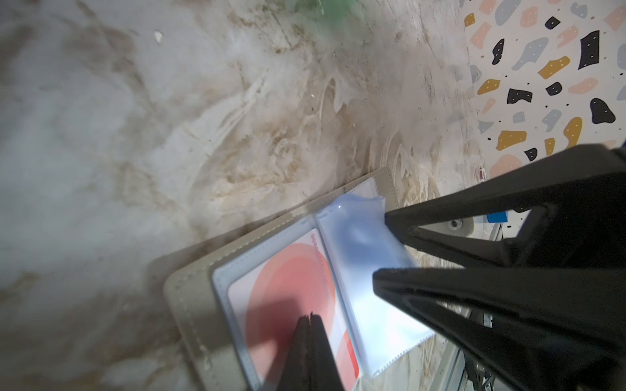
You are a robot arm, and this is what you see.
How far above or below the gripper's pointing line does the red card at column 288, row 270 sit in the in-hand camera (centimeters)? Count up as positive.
1.7
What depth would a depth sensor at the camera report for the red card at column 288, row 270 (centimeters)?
10.2
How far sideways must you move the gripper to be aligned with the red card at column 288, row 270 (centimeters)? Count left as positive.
0.9
